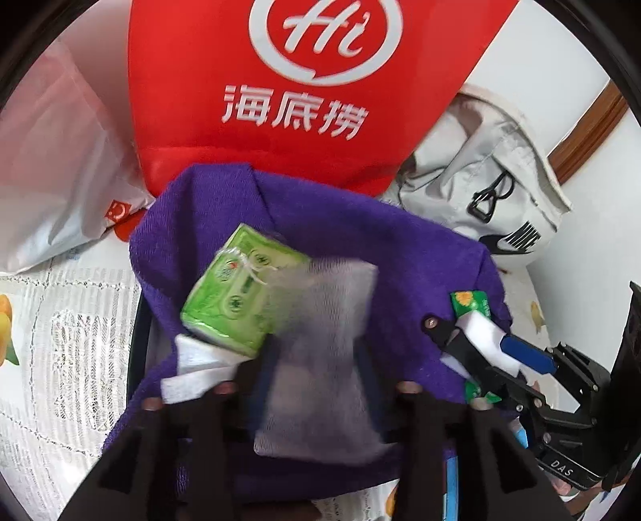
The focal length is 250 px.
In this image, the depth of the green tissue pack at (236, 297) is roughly 12.6 centimeters.
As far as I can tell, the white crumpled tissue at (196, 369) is 10.2 centimeters from the camera.
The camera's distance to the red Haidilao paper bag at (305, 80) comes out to 11.2 centimeters.
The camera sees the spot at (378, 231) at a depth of 21.2 centimeters.
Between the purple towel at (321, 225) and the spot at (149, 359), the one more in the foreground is the spot at (149, 359).
